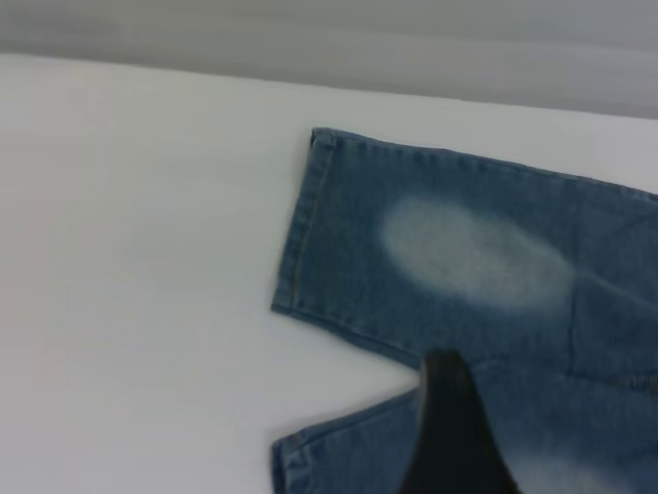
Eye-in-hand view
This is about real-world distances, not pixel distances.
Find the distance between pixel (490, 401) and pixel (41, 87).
About 487 millimeters.

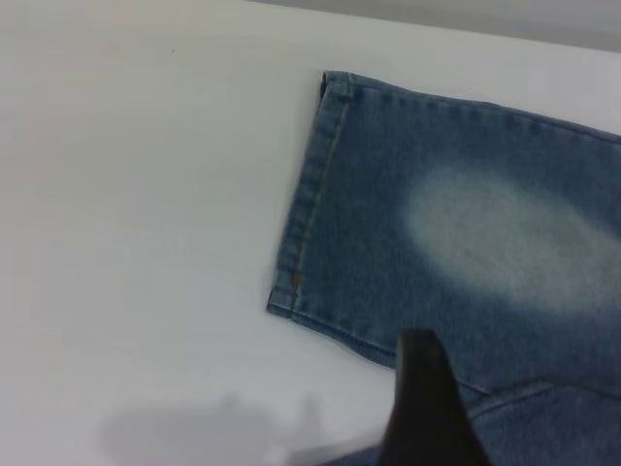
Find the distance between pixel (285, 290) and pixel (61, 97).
About 210 millimeters.

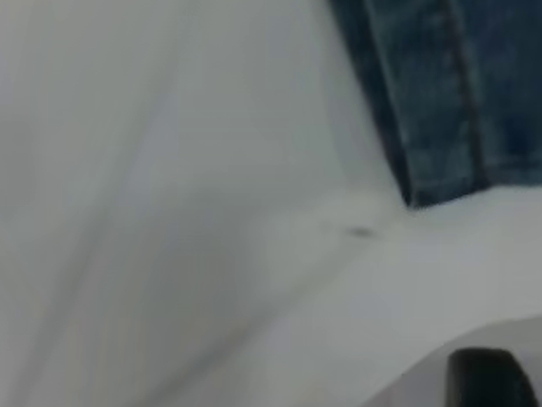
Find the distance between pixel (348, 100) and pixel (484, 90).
About 32 millimeters.

